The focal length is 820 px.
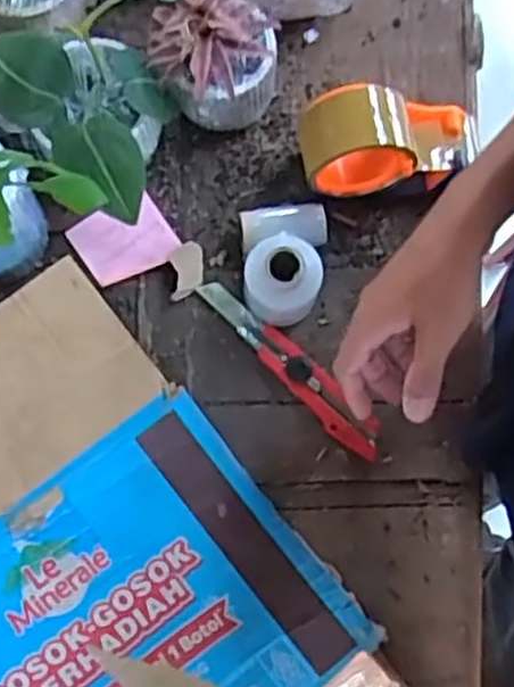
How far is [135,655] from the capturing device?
603mm

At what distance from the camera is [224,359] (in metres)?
0.68

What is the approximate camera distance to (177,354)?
676mm

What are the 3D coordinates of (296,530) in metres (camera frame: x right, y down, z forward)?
(0.031, 0.147, 0.636)

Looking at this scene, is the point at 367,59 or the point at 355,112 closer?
the point at 355,112

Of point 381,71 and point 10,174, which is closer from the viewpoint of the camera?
point 10,174

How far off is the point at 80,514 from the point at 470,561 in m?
0.31

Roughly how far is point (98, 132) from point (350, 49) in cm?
26.6

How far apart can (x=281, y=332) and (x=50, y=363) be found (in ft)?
0.60

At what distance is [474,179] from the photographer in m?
0.50

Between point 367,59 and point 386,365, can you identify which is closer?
point 386,365

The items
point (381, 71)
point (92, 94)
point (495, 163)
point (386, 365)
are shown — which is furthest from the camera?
point (381, 71)

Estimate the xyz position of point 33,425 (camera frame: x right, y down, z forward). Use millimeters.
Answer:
(-171, 64, 624)

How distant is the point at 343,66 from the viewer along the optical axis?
2.456 ft

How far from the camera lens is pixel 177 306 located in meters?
0.68

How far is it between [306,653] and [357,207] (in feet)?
1.20

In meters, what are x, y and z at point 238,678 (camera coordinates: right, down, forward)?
(-0.014, 0.251, 0.601)

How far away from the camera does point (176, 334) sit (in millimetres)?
677

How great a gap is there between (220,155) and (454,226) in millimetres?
286

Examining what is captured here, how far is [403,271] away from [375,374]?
0.10 meters

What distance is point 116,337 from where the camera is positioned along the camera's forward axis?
0.65m

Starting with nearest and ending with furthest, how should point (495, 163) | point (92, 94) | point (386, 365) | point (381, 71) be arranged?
point (495, 163) → point (386, 365) → point (92, 94) → point (381, 71)

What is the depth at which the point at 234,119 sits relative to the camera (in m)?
0.70
